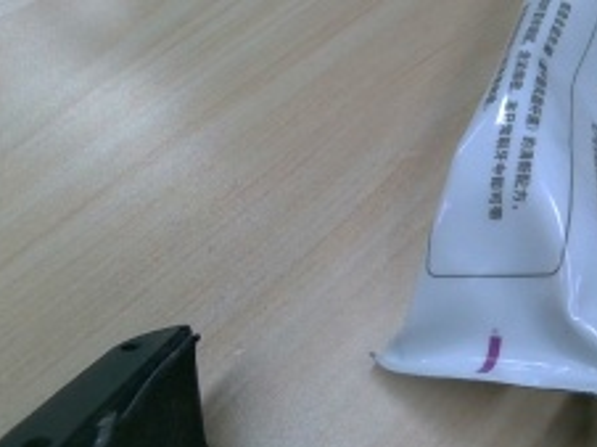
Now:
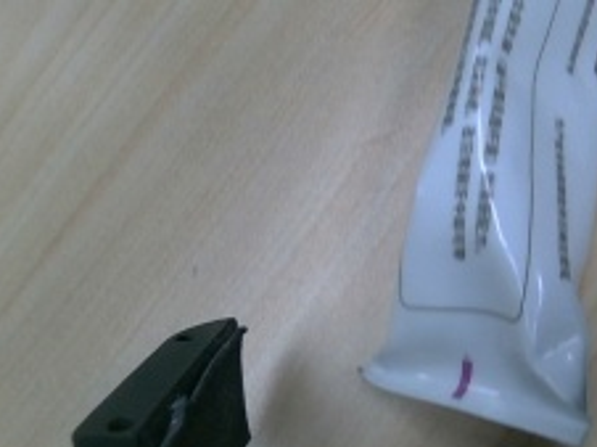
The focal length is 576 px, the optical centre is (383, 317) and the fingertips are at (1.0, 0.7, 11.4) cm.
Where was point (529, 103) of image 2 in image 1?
[569, 100]
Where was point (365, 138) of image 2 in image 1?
[401, 157]
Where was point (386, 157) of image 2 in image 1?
[420, 173]
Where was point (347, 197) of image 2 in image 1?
[376, 202]
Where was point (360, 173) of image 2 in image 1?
[393, 182]
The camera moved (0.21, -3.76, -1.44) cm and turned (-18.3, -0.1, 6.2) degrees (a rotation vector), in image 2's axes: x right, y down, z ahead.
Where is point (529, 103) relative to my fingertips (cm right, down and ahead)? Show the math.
Match in image 1: (569, 100)
Lens distortion: small
With the camera's turn undone = (569, 100) rotated by (18.3, 0.1, -6.2) degrees = (568, -174)
Parallax in y = -174 - 103 = -277 px
Pixels from centre = -174 - 317 = -491 px
Depth = (focal length × move down - pixels from centre × move ahead) / parallax = (576 × (-3.76) - (-491) × (-1.44)) / (-277) = (-2165.76 - 707.04) / (-277) = -2872.8 / (-277) = 10.4 cm
Right of the camera = (x - centre x) × depth / focal length = (529 - 383) × 10.4 / 576 = 2.6 cm
Down from the camera = (y - centre y) × depth / focal length = (103 - 317) × 10.4 / 576 = -3.9 cm
From the fingertips = (right, down, depth) - fingertips = (2.6, -3.9, 10.4) - (1.0, 0.7, 11.4) = (1.6, -4.6, -1.0) cm
Would the fingertips close on that exact spot? no
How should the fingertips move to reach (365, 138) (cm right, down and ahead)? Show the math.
Match in image 1: (401, 157)
Lens distortion: small
With the camera's turn undone = (401, 157) rotated by (18.3, 0.1, -6.2) degrees = (374, -70)
Parallax in y = -70 - 138 = -208 px
Pixels from centre = -70 - 317 = -387 px
Depth = (focal length × move down - pixels from centre × move ahead) / parallax = (576 × (-3.76) - (-387) × (-1.44)) / (-208) = (-2165.76 - 557.28) / (-208) = -2723.04 / (-208) = 13.1 cm
Right of the camera = (x - centre x) × depth / focal length = (365 - 383) × 13.1 / 576 = -0.4 cm
Down from the camera = (y - centre y) × depth / focal length = (138 - 317) × 13.1 / 576 = -4.1 cm
From the fingertips = (right, down, depth) - fingertips = (-0.4, -4.1, 13.1) - (1.0, 0.7, 11.4) = (-1.4, -4.8, 1.7) cm
Would the fingertips close on that exact spot? no
